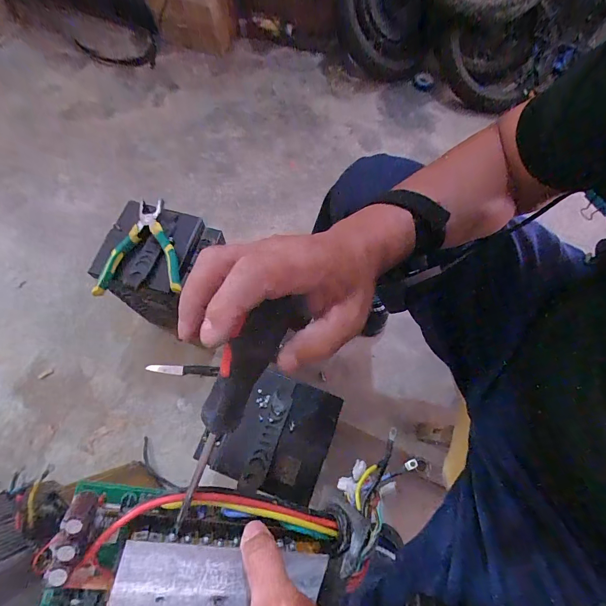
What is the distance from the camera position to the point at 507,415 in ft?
1.328

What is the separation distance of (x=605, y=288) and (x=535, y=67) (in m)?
1.038

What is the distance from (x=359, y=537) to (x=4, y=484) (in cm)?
77.8

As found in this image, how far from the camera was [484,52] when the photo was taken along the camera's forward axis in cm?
111.0

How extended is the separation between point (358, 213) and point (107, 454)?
723mm

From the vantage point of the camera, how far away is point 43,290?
32.58 inches

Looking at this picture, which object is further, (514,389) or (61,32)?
(61,32)

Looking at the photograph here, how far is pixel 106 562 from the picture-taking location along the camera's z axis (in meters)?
0.263

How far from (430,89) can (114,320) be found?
1.161 metres

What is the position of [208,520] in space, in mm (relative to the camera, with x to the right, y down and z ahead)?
(-76, 176, 280)

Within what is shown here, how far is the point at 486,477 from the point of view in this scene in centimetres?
38.9

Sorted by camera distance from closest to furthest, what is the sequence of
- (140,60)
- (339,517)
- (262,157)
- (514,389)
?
1. (339,517)
2. (514,389)
3. (262,157)
4. (140,60)

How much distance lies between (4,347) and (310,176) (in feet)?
2.832

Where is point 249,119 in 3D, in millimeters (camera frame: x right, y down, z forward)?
(-155, -534, 1005)

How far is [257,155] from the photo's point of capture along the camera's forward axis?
0.988 metres

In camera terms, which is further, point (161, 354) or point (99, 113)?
point (99, 113)

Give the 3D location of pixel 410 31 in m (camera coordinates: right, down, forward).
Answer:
(0.326, -0.821, 1.046)

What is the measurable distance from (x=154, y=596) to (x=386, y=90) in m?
1.299

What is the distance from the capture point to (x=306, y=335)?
219 mm

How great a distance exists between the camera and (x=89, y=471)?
699mm

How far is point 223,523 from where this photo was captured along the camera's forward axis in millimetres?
282

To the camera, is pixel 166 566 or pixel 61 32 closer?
pixel 166 566

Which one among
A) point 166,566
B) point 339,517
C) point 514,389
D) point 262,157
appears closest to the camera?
point 166,566
